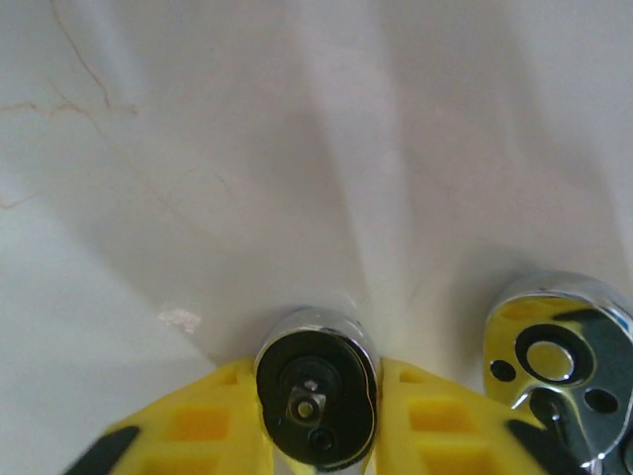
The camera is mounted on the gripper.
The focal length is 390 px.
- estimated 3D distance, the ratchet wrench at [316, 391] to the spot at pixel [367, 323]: 2.0 centimetres
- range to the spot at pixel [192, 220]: 8.4 centimetres
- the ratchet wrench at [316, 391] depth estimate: 7.6 centimetres
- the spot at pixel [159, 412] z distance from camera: 6.8 centimetres
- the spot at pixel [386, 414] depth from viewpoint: 7.0 centimetres
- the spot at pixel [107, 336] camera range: 8.9 centimetres
